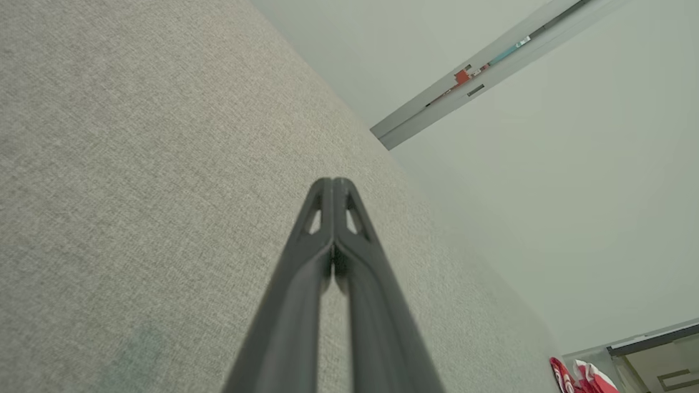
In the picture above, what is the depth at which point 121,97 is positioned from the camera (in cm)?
18.1

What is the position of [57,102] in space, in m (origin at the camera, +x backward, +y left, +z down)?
(-0.153, 0.143, -0.046)

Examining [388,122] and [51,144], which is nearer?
[51,144]

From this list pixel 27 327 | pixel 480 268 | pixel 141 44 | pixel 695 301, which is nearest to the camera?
pixel 27 327

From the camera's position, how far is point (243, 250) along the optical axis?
202mm

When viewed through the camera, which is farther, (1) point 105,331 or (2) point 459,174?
(2) point 459,174

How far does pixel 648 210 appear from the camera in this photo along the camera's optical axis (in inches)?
33.88

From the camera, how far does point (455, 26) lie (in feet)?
2.144

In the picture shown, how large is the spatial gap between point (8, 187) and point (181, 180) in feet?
0.251

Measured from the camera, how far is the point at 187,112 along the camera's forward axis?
21.3 centimetres

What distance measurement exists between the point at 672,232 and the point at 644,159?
24.7 cm

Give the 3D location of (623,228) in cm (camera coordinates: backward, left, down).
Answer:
(-90.2, -67.0, 7.7)

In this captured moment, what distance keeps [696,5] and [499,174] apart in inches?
17.64

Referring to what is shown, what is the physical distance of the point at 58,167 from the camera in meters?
0.143

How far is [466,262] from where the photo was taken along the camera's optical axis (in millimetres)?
489

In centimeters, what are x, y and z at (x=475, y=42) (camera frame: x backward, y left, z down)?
(-66.8, -24.3, -29.7)

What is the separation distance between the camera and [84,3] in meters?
0.190

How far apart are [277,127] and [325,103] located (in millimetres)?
118

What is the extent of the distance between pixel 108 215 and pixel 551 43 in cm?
76.5

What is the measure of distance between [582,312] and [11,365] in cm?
131.1

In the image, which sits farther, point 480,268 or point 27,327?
point 480,268

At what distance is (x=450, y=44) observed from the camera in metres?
0.673

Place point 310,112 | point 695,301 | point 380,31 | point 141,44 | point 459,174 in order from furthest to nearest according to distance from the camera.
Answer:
1. point 695,301
2. point 459,174
3. point 380,31
4. point 310,112
5. point 141,44
